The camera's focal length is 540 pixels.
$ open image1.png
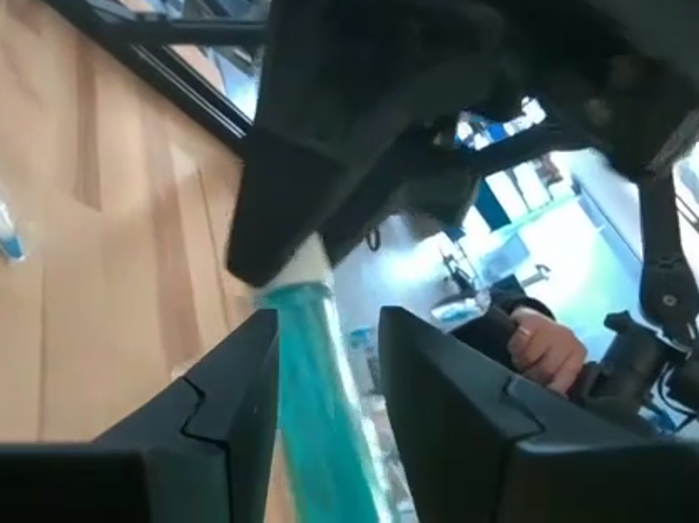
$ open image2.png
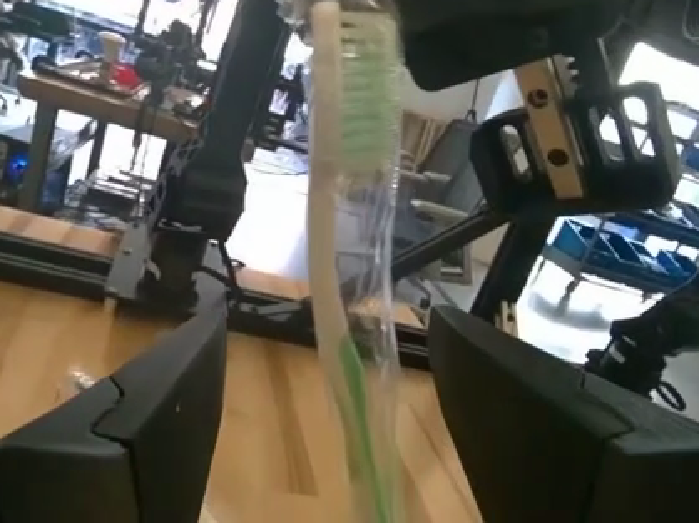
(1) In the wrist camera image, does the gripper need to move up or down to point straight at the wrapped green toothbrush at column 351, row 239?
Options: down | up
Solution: up
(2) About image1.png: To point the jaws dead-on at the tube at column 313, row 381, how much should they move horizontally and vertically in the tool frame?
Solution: 0.4 centimeters left / 1.8 centimeters down
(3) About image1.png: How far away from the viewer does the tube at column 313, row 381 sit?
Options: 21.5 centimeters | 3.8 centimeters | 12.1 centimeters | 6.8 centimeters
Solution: 12.1 centimeters
